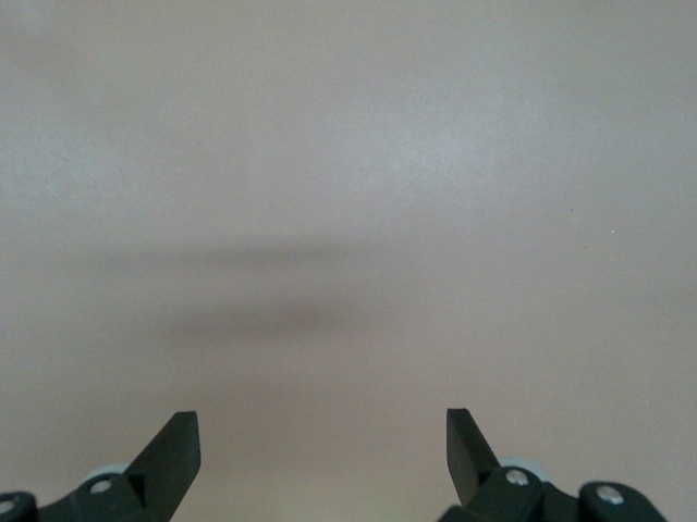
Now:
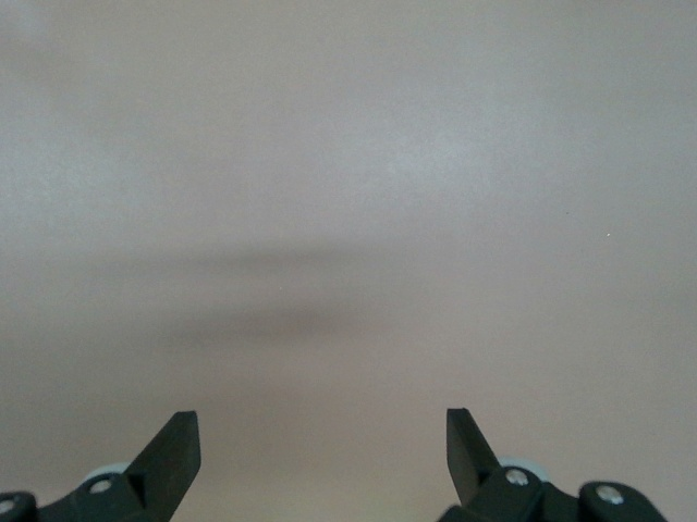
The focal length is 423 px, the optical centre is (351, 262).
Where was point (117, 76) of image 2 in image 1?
[119, 69]
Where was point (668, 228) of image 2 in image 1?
[672, 226]
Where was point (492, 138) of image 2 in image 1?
[497, 134]
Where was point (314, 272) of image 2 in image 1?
[317, 267]
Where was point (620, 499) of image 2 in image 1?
on the gripper
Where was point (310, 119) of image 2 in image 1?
[314, 113]
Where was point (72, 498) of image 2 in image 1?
on the gripper
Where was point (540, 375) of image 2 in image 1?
[543, 372]
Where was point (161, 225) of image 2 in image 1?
[164, 219]
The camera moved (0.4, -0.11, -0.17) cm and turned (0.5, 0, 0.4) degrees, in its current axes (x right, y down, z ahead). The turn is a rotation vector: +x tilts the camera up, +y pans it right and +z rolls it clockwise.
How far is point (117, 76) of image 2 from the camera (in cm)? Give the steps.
Match in image 1: (119, 69)
Lens distortion: small
Corrected for the turn = (119, 69) rotated by (-0.5, 0, -0.4) degrees = (119, 75)
Parallax in x = 119 - 117 = 2 px, too small to triangulate
Depth by eye ≈ 56.0 cm
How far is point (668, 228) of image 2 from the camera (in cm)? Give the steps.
Match in image 1: (672, 226)
Lens distortion: small
Corrected for the turn = (672, 226) rotated by (-0.5, 0, -0.4) degrees = (672, 227)
Parallax in x = 672 - 668 = 4 px, too small to triangulate
Depth by eye ≈ 56.8 cm
